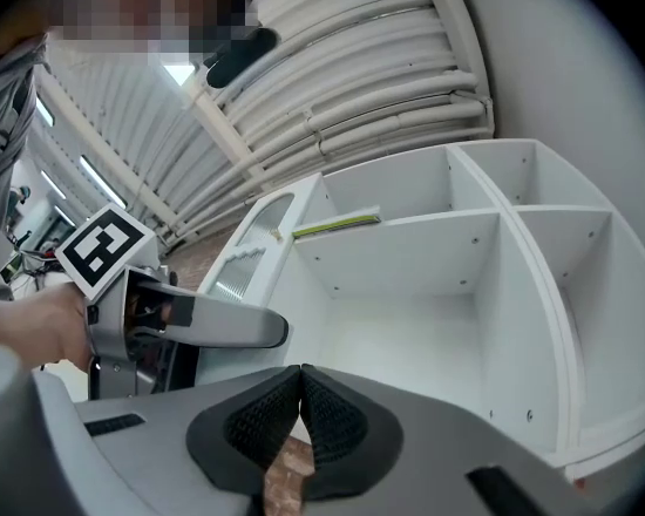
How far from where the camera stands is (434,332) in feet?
1.16

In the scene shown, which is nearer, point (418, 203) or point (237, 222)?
point (418, 203)

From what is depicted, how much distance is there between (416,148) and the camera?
3.065 feet

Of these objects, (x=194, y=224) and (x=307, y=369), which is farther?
(x=194, y=224)

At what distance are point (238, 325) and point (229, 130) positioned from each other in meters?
1.80

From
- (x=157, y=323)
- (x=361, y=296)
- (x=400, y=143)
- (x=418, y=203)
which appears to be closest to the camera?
(x=157, y=323)

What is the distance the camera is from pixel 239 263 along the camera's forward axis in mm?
424

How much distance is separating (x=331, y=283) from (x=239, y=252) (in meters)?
0.26

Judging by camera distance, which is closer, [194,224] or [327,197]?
[327,197]

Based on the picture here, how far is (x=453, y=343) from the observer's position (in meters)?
0.32

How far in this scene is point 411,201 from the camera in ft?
1.83

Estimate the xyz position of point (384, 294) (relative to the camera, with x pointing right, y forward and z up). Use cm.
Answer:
(16.4, 45.6, -9.6)

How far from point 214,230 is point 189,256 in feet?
1.52

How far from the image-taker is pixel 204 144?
144.3 centimetres

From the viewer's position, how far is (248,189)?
136.4 centimetres

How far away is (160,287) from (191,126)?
2147 millimetres

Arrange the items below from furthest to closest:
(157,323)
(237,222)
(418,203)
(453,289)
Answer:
(237,222), (418,203), (453,289), (157,323)

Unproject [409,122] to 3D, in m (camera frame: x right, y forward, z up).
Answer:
(0.483, 0.810, 0.734)

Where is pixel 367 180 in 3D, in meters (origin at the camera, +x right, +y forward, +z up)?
(0.145, 0.544, 0.248)

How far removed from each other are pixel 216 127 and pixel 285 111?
577mm

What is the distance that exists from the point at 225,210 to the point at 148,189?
1.81m

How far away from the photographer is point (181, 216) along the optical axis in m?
1.74

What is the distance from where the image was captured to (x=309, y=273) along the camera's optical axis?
0.42m
